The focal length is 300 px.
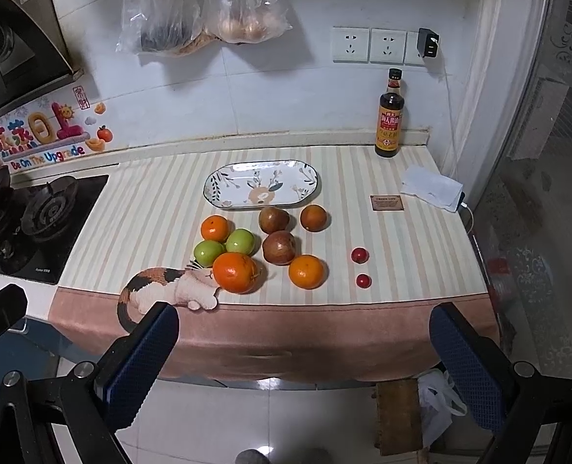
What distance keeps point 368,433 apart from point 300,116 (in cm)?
115.7

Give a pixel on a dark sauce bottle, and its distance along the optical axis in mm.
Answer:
[389, 115], 666 mm

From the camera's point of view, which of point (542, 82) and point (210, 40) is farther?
point (210, 40)

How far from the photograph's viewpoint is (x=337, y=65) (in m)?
0.636

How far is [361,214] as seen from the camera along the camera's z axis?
0.653 metres

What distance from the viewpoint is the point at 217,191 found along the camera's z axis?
723 millimetres

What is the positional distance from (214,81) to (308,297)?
0.558m

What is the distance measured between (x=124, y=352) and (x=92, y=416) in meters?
0.029

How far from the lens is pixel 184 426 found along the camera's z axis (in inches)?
40.78

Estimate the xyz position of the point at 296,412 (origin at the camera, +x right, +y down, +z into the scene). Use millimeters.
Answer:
(31, 721, 1055)

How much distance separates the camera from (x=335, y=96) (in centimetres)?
70.8

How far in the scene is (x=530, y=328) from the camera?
496 mm

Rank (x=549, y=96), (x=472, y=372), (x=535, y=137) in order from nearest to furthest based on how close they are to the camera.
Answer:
(x=472, y=372)
(x=549, y=96)
(x=535, y=137)

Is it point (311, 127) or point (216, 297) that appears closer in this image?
point (216, 297)

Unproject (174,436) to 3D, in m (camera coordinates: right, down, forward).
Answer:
(-0.485, 0.871, 1.007)

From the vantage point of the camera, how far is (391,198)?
67.5 centimetres

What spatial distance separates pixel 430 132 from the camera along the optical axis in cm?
76.7

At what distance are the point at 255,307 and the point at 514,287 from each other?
60.5 centimetres
